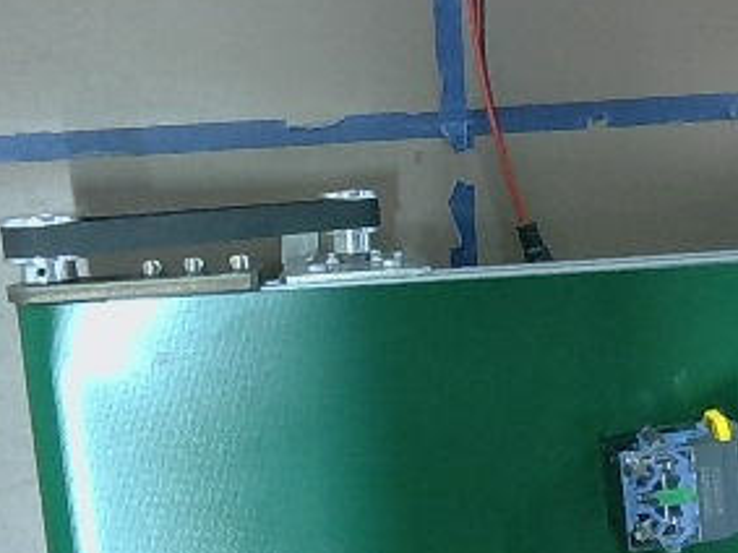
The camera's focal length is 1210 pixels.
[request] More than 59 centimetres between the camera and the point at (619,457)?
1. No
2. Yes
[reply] 1. No
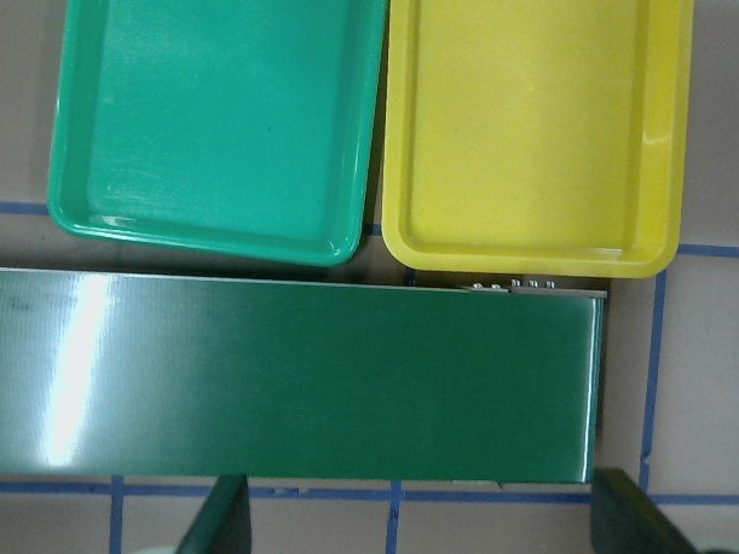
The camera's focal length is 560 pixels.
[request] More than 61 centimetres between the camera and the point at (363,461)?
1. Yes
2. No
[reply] 2. No
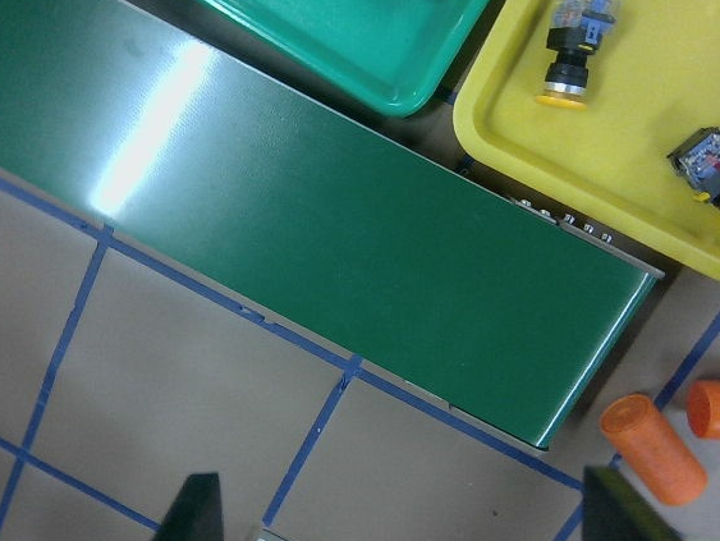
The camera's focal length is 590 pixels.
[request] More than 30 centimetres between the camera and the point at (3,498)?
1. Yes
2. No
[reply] 1. Yes
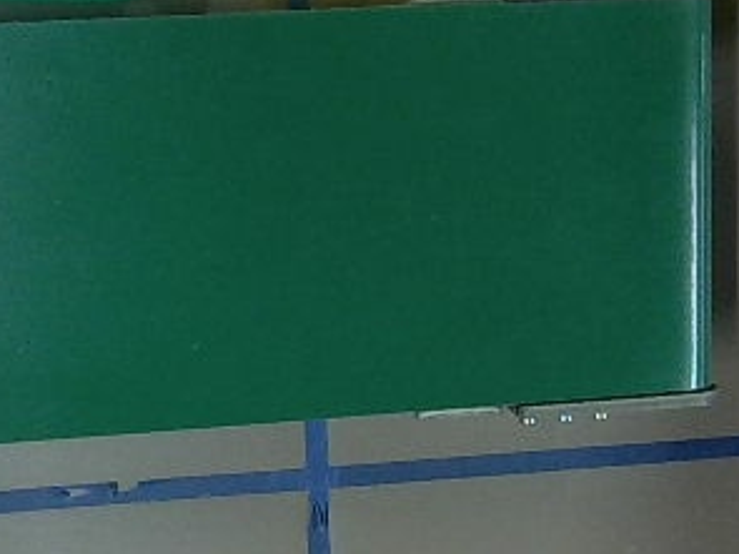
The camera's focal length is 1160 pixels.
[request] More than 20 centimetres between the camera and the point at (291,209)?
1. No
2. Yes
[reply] 2. Yes
